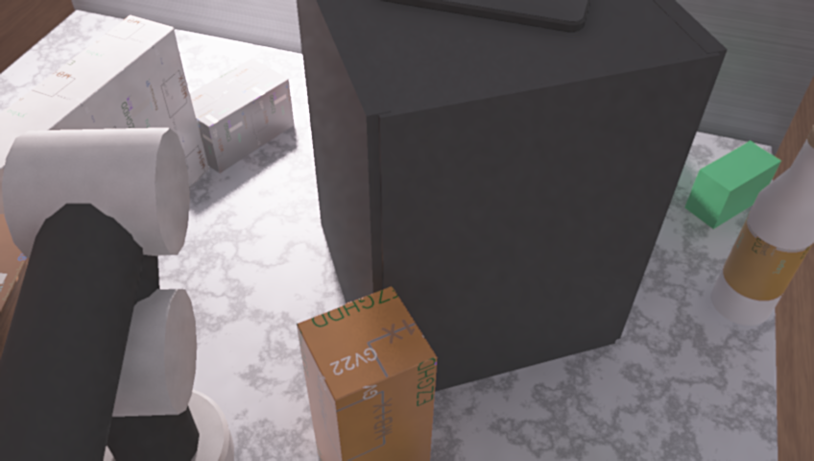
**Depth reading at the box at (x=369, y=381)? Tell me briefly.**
Close to 19.2 inches.

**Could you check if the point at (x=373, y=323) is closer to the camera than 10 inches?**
No

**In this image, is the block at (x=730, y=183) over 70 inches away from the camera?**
No

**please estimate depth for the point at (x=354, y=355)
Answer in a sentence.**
The camera is 19.7 inches from the point at (x=354, y=355).

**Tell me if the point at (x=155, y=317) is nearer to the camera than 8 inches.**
No

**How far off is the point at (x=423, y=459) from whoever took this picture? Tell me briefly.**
Maybe 23.7 inches.

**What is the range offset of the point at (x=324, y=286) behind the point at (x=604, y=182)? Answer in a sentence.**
My estimate is 9.1 inches.

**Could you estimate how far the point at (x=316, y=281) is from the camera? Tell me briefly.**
31.2 inches.

